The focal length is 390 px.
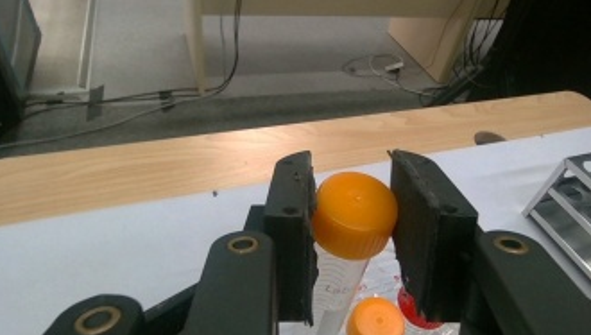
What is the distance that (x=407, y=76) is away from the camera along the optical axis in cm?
194.2

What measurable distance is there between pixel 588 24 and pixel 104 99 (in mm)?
1675

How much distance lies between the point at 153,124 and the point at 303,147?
116.7 centimetres

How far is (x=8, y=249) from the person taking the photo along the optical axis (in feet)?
0.92

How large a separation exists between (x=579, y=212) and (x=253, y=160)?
0.30m

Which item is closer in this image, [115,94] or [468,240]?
[468,240]

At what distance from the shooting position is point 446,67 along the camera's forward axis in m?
1.82

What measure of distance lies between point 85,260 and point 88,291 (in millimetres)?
26

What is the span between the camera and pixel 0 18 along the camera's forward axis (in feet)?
4.18

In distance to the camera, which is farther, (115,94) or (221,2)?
(115,94)

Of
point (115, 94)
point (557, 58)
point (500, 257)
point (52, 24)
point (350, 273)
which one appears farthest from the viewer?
point (52, 24)

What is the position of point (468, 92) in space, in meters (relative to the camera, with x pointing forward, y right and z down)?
(1.539, 0.694, -0.301)

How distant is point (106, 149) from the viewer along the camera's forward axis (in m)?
0.40

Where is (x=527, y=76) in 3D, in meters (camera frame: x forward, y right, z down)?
(1.368, 0.835, -0.328)

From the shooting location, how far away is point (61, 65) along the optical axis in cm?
168.7

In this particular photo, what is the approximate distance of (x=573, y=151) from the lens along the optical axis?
0.45m

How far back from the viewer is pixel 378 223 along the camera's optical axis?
0.09 meters
